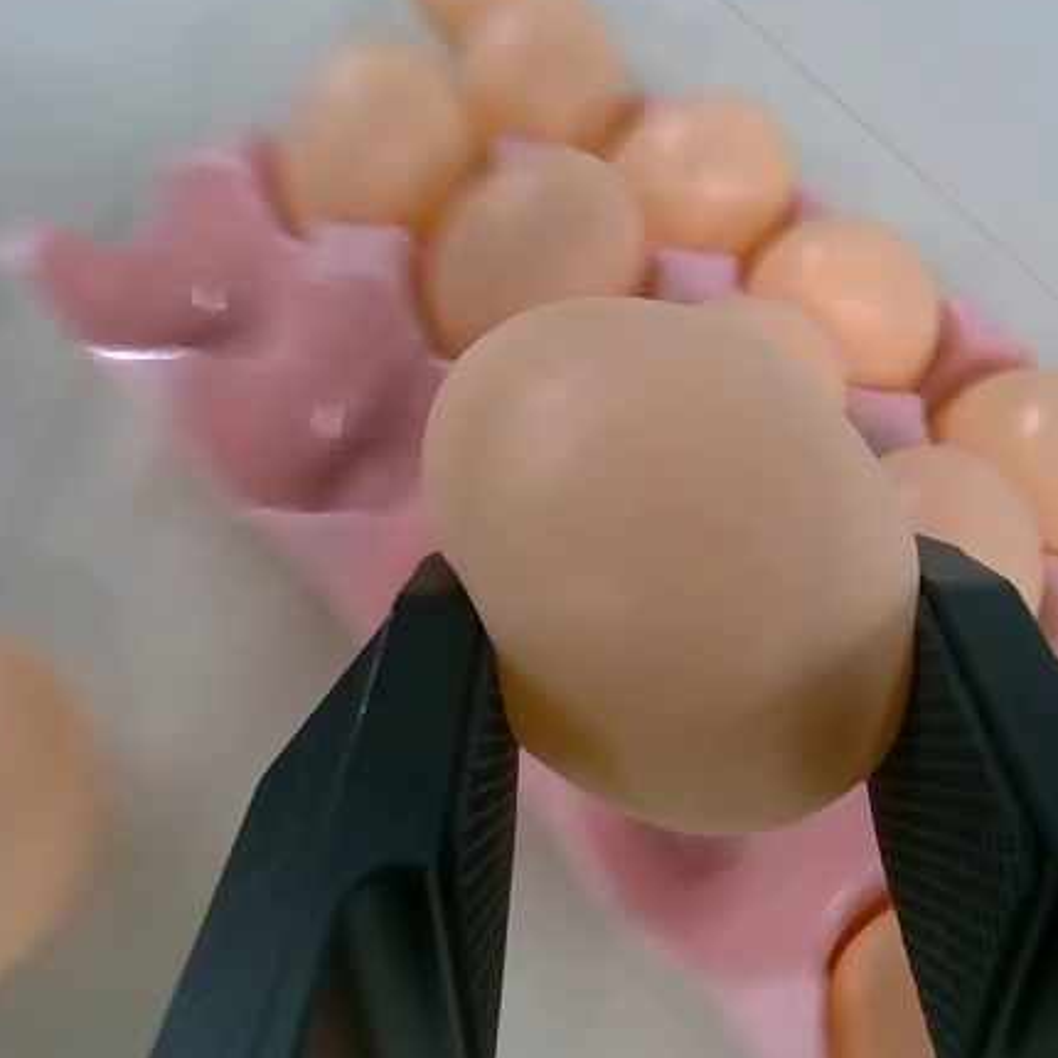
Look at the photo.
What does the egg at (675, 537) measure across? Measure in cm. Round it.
3 centimetres wide.
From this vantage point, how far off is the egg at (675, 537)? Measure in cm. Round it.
7 centimetres, roughly.
